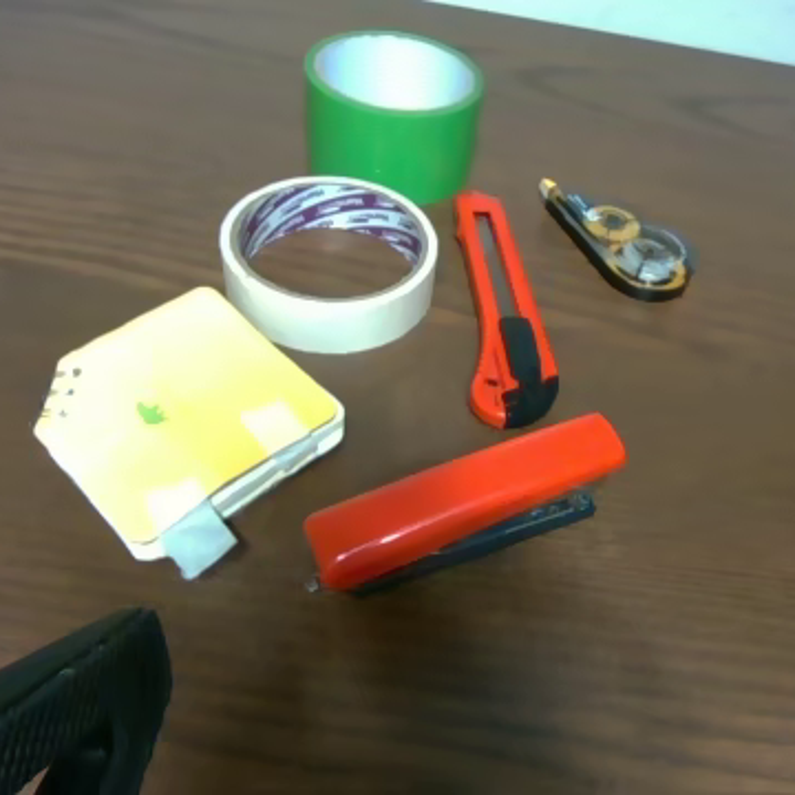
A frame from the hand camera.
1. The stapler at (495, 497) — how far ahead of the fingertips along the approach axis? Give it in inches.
5.0 in
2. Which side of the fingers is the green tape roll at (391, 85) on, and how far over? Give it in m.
left 0.052 m
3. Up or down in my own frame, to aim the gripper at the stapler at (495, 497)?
down
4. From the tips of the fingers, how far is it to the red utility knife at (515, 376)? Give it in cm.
19.4 cm
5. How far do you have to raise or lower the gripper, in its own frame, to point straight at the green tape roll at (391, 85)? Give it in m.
up 0.054 m
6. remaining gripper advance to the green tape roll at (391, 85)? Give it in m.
0.329 m
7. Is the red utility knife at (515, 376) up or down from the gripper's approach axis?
down
